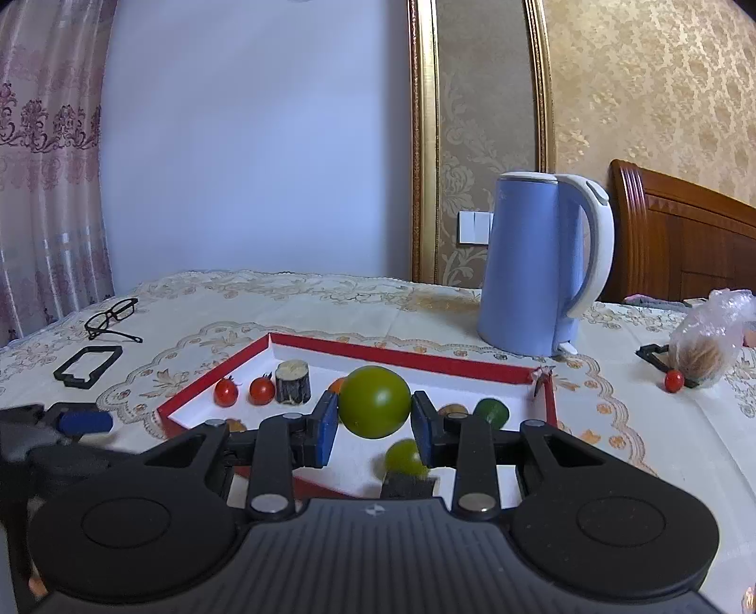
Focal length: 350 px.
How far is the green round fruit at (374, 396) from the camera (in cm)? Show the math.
Actual size ≈ 2.9 cm
Edges: (374, 365), (374, 438)
Size in pixels = 438 − 365 = 73 px
Distance = focal length × actual size / size in pixels = 350 × 2.9 / 73 = 13.9 cm
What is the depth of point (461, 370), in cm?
34.9
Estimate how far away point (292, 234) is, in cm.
107.9
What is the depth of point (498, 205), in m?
0.429
